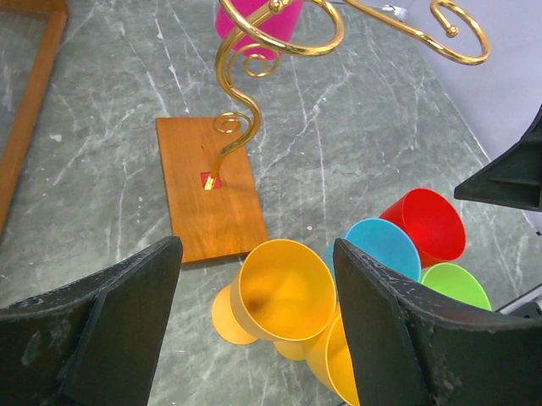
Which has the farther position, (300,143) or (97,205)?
(300,143)

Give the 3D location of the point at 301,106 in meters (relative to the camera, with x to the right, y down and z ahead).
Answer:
(0.057, -0.177, 0.592)

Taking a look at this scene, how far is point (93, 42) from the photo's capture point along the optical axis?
0.506 metres

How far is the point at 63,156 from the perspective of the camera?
1.382 feet

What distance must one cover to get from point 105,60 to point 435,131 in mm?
628

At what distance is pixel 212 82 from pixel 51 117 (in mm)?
243

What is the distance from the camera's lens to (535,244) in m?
0.640

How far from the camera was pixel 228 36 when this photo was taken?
24.7 cm

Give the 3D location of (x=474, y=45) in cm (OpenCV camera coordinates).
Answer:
(45.8, -35.9, 73.3)

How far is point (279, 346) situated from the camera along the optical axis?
0.404m

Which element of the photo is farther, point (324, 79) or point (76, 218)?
point (324, 79)

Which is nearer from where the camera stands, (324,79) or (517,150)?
(517,150)

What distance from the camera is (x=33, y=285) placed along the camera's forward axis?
0.354 m

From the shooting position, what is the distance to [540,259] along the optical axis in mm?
628

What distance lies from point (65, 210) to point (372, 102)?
1.842 feet

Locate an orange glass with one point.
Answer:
(284,293)

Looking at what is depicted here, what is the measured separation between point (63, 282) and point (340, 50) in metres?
0.651

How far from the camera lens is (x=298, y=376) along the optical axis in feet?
1.318
